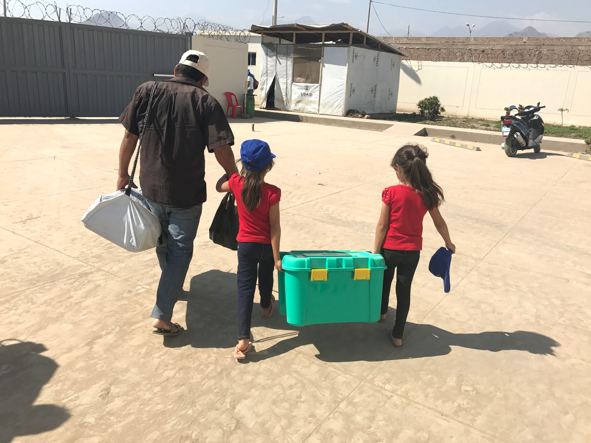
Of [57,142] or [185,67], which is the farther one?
[57,142]

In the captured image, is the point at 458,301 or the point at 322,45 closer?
the point at 458,301

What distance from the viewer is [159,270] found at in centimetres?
394

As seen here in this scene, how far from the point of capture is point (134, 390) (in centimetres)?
244

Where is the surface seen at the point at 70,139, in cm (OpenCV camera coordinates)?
(-497, -181, 1031)

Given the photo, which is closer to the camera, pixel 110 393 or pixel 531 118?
pixel 110 393

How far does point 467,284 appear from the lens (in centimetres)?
400

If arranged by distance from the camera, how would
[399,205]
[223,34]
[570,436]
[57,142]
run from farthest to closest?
[223,34], [57,142], [399,205], [570,436]

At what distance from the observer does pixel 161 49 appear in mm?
15820

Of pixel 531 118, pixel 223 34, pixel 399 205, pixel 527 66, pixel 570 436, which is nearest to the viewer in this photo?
pixel 570 436

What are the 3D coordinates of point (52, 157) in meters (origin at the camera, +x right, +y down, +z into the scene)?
(-4.26, -1.12, 8.18)

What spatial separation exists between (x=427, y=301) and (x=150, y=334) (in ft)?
6.84

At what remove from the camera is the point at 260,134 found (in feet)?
42.4

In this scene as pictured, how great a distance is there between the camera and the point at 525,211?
6336mm

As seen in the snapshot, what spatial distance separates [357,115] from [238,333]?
17.1 meters

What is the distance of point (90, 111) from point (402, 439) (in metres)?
15.0

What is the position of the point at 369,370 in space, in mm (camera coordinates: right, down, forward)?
(435, 879, 2746)

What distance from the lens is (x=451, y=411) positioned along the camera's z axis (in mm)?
2412

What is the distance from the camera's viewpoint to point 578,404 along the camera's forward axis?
250 cm

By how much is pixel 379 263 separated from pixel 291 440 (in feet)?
3.55

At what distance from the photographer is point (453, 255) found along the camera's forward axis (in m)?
4.64

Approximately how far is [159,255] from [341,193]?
3.99 m

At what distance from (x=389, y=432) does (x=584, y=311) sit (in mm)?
2251
